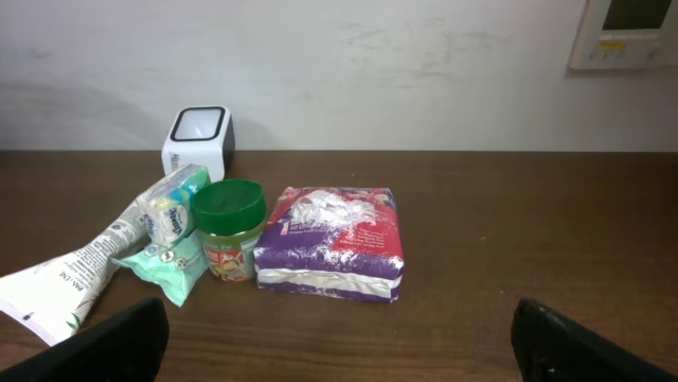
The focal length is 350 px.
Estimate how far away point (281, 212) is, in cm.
34.4
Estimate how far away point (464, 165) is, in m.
0.572
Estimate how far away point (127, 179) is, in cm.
54.8
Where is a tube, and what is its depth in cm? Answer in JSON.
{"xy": [50, 292], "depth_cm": 27.7}
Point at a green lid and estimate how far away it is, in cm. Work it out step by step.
Pixel: (229, 203)
Opposite edges: (194, 215), (263, 198)
Size in pixels = √((263 − 194)² + (215 − 198)²) = 71 px
Physical size ≈ 6.2 cm
Distance = focal length × physical size / size in pixels = 350 × 6.2 / 71 = 30.6 cm
